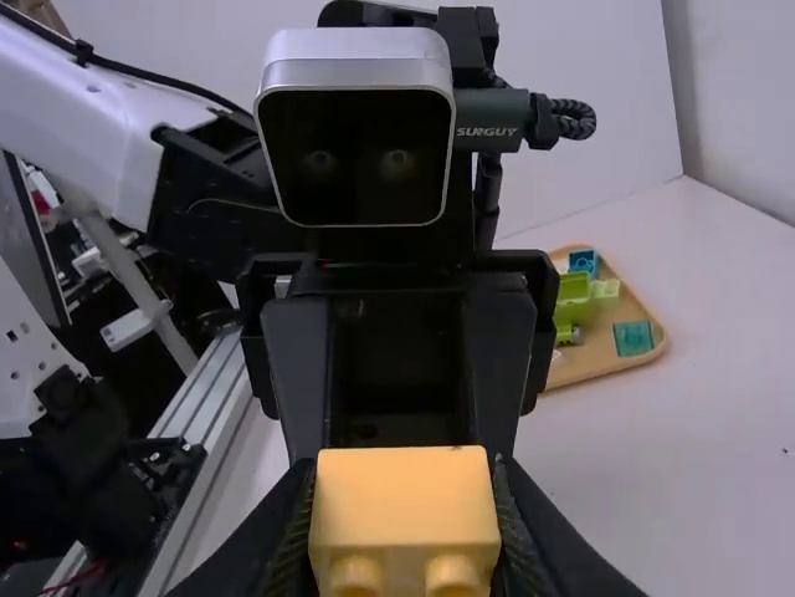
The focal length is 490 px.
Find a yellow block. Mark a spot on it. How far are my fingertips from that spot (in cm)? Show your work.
Where the fingertips would meet: at (402, 483), depth ≈ 9.5 cm
Yellow block: at (404, 516), depth ≈ 8.1 cm
Forward = object depth - fingertip depth = 8.1 - 9.5 = -1.4 cm
Right of the fingertips ≈ 0.0 cm
Down from the fingertips ≈ 0.1 cm
Distance = √(forward² + right² + down²) = √((-1.4)² + 0.0² + 0.1²) = 1.4 cm
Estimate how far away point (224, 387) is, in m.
0.642
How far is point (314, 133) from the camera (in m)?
0.106
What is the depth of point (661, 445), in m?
0.367
